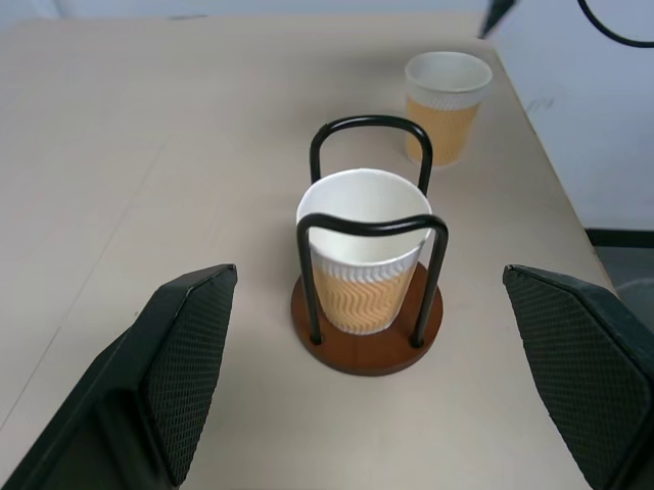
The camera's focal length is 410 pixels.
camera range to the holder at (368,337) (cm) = 26.2
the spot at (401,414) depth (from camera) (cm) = 24.1
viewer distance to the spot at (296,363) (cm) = 26.4
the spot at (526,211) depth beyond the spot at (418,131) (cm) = 13.1
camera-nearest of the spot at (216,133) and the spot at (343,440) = spot at (343,440)
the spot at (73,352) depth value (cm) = 27.9
